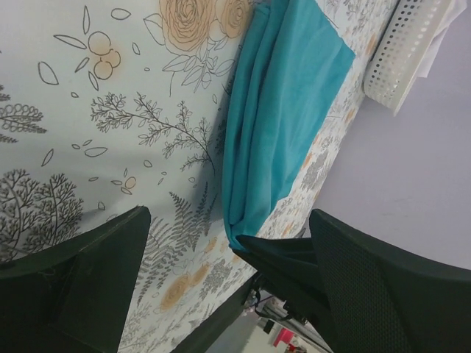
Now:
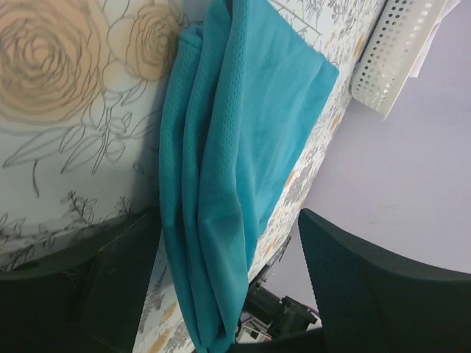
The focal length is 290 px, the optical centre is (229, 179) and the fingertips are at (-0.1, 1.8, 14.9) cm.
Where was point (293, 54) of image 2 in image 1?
[322, 29]
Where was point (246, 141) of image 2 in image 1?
[287, 90]
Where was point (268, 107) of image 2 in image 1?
[303, 67]
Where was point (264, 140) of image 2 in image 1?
[298, 95]
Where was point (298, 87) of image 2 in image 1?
[323, 59]
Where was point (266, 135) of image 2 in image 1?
[300, 91]
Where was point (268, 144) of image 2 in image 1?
[301, 101]
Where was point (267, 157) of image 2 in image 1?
[299, 112]
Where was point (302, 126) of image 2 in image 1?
[324, 98]
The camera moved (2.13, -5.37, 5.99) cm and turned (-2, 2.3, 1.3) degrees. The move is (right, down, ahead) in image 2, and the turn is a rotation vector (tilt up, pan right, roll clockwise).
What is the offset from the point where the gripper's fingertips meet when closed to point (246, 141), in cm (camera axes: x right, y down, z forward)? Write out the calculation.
Match in image 1: (287, 90)
Lens distortion: small
With the camera's turn undone = (287, 90) rotated by (2, -2.3, -1.3) degrees = (273, 78)
Disparity in y = 78 - 141 = -63 px
Pixels from centre = 78 - 179 = -101 px
Depth = (focal length * move down - pixels from centre * move ahead) / disparity = (290 * (-5.37) - (-101) * 5.99) / (-63) = (-1557.3 - (-604.99)) / (-63) = -952.31 / (-63) = 15.1 cm
Right of the camera = (x - centre x) * depth / focal length = (246 - 229) * 15.1 / 290 = 0.9 cm
Down from the camera = (y - centre y) * depth / focal length = (141 - 179) * 15.1 / 290 = -2.0 cm
From the fingertips = (right, down, depth) - fingertips = (0.9, -2.0, 15.1) - (-0.1, 1.8, 14.9) = (1.0, -3.8, 0.2) cm
Between the fingers? no
